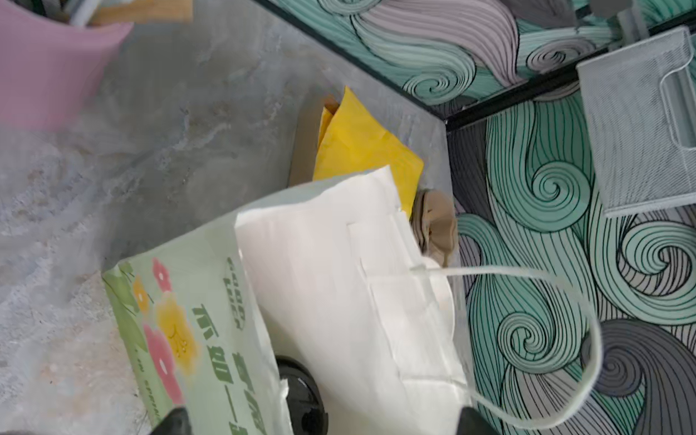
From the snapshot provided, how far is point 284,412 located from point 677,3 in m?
0.875

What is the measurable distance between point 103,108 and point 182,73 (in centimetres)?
10.6

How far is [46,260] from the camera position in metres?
0.307

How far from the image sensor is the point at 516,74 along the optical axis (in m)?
0.827

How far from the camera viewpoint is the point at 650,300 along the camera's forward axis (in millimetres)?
692

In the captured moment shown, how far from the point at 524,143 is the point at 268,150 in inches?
24.26

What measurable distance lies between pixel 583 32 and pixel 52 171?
2.802ft

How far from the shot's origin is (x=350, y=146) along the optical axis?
0.564 m

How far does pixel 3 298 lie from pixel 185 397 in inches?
6.87

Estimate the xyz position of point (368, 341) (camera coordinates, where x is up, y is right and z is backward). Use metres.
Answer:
(-0.089, 0.015, -0.294)

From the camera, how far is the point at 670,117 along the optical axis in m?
0.642

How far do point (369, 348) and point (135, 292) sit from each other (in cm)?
18.6

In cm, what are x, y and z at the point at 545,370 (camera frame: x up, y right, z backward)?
(-28.5, 39.1, -78.2)

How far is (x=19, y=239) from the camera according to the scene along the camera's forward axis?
11.66 inches

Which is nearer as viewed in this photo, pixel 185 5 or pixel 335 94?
pixel 185 5

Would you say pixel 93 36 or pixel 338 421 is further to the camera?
pixel 338 421

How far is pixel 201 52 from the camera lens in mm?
459

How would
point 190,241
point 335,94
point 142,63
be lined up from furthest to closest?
point 335,94, point 142,63, point 190,241

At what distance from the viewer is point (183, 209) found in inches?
15.96

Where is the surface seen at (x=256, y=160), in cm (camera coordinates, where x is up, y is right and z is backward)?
(7.1, -12.3, -49.1)

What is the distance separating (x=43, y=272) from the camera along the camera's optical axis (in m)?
0.304

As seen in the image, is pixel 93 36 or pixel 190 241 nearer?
pixel 190 241

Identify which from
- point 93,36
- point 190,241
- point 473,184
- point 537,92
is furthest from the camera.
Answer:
point 473,184
